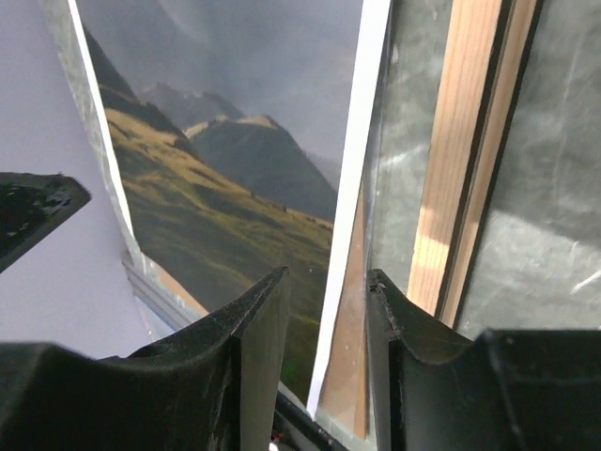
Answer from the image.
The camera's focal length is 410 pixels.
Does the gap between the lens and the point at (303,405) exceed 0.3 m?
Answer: Yes
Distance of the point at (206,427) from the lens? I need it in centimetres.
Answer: Approximately 6.2 cm
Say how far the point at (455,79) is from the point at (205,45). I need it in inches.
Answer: Approximately 6.1 in
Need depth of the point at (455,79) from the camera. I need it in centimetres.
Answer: Approximately 13.7 cm
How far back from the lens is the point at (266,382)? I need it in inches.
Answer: Approximately 4.0 in
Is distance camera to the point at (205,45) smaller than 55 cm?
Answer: Yes
